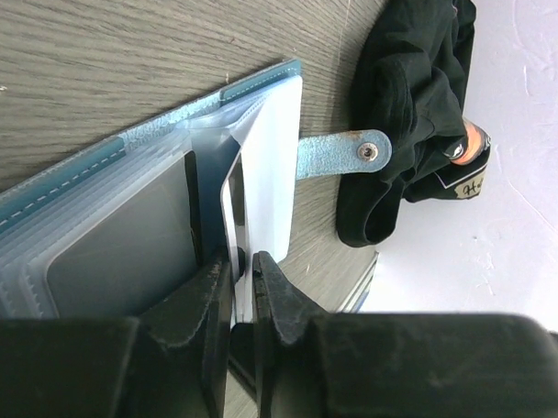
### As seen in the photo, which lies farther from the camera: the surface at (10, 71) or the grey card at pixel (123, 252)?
the grey card at pixel (123, 252)

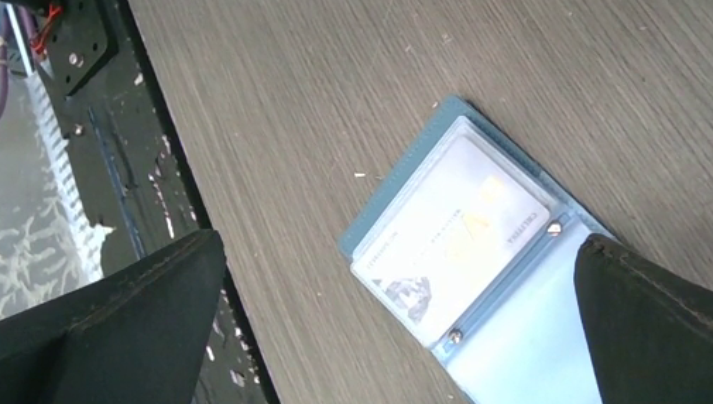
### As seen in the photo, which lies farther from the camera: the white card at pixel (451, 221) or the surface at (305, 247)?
the surface at (305, 247)

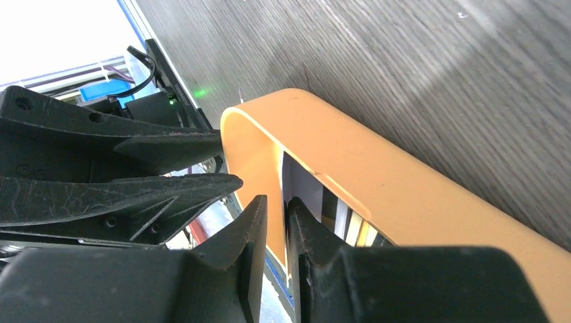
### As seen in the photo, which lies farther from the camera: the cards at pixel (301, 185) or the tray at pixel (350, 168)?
the cards

